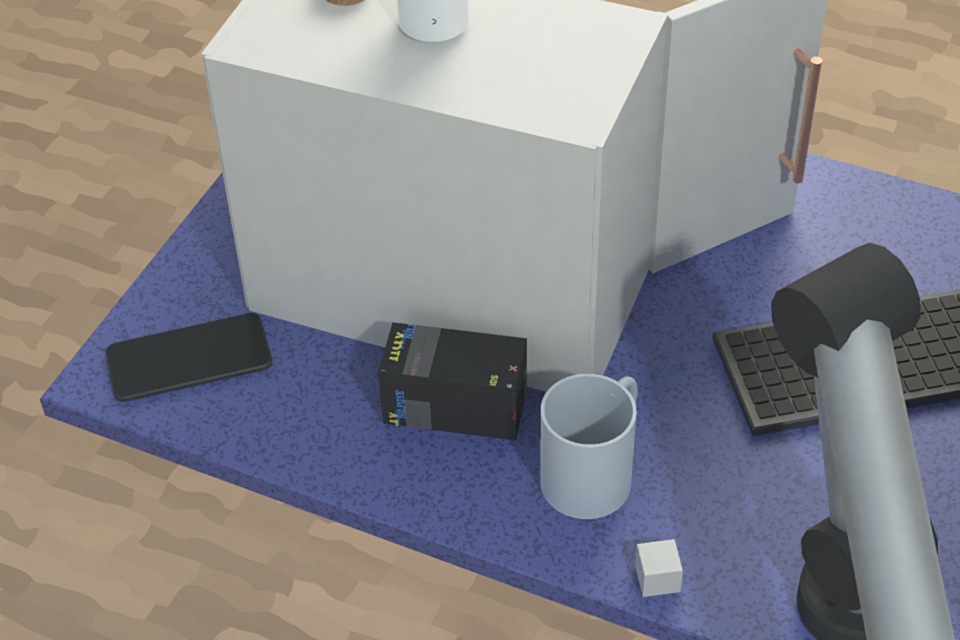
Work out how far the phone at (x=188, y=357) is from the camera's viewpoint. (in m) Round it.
1.7 meters
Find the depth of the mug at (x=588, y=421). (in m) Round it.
1.6 meters
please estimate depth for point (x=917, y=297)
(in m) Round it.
1.3 meters
